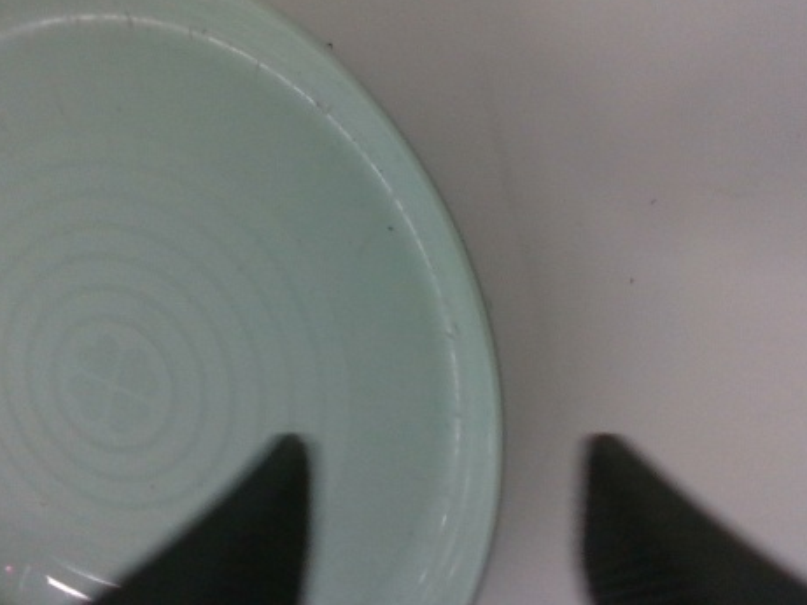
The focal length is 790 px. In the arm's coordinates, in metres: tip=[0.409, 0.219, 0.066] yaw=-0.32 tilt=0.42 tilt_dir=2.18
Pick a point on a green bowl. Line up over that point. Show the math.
Green bowl: pixel (102, 326)
Spot straight below the gripper: (511, 416)
Offset right in the image ~ -0.095 m
Offset up in the image ~ 0.014 m
Image right, in the arm's axes = (cos(yaw), sin(yaw)) = (cos(-0.32), sin(-0.32)) = (0.949, -0.315)
Image up, in the arm's axes = (-sin(yaw), cos(yaw)) = (0.315, 0.949)
Move = offset right * image right + offset up * image up = -0.095 * (0.949, -0.315) + 0.014 * (0.315, 0.949) = (-0.086, 0.043) m
Goal = tip + move = (0.409, 0.219) + (-0.086, 0.043) = (0.323, 0.262) m
Distance to move = sqrt((-0.086)**2 + 0.043**2) = 0.096 m
Lined up before moving (within 0.02 m)? 0.096 >= 0.02, so no
